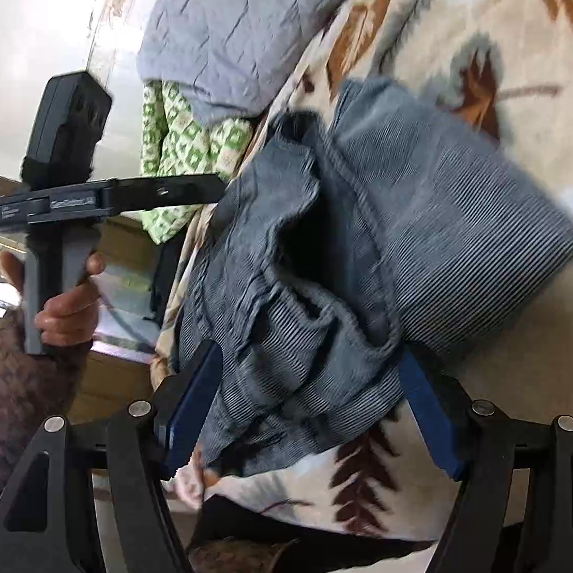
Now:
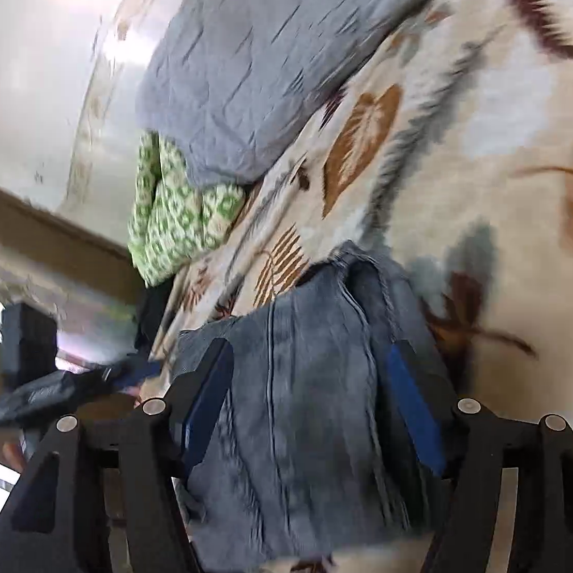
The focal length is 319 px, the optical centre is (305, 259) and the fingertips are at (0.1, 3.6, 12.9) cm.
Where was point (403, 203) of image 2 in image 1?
[403, 55]
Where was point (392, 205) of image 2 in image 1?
[395, 59]
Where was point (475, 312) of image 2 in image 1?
[493, 85]
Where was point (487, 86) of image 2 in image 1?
out of view
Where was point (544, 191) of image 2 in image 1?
out of view
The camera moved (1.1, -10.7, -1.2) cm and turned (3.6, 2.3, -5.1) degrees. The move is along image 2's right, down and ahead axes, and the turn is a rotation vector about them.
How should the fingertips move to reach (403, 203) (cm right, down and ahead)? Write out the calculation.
Same point in image 1: (403, 55)
Lens distortion: too large to triangulate
Depth by eye ≈ 24.6 cm
Right of the camera ≈ 7.8 cm
Down from the camera ≈ -4.5 cm
Offset = (right, down, depth) - fingertips = (7.8, -4.5, 24.6) - (0.1, 3.6, 12.9) = (7.7, -8.1, 11.7) cm
Between the fingers? no
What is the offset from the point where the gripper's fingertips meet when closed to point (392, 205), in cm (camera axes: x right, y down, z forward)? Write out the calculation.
Same point in image 1: (395, 59)
Lens distortion: too large to triangulate
Depth by eye ≈ 25.5 cm
Right of the camera ≈ 7.2 cm
Down from the camera ≈ -4.4 cm
Offset = (right, down, depth) - fingertips = (7.2, -4.4, 25.5) - (0.1, 3.6, 12.9) = (7.1, -8.0, 12.6) cm
Between the fingers? no
